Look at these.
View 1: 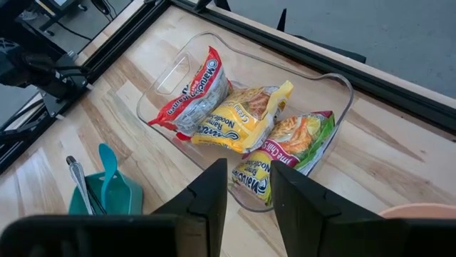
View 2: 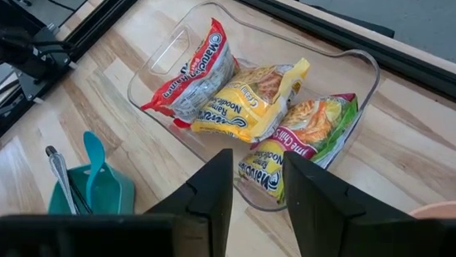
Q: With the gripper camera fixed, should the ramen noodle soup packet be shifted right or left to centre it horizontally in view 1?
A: Left
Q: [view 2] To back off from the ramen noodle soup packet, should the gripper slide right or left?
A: Left
